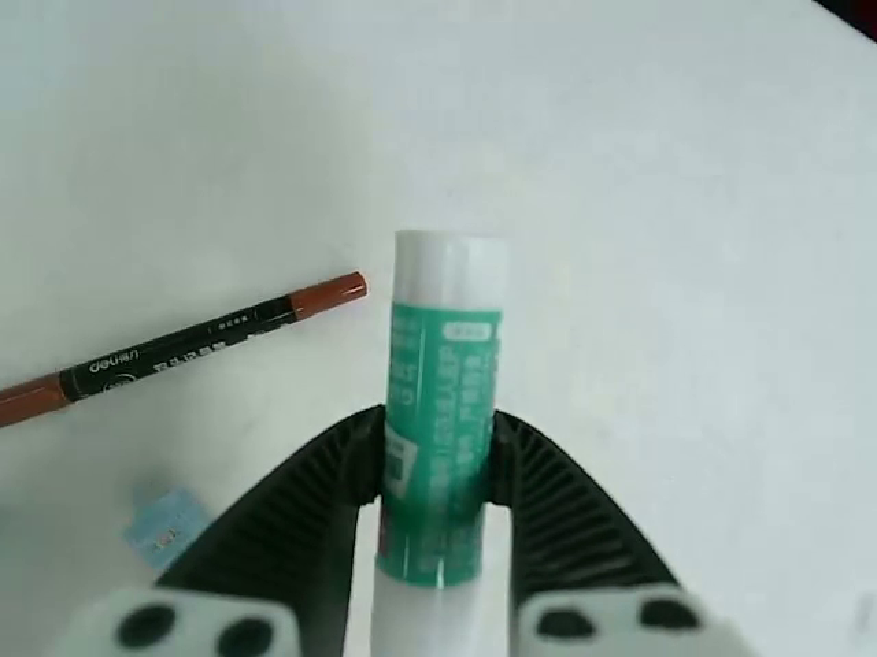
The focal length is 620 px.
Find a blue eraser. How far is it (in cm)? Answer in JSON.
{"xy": [174, 519], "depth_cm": 19.6}
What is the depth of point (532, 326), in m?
0.226
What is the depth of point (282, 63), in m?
0.217
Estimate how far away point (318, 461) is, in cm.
10.9
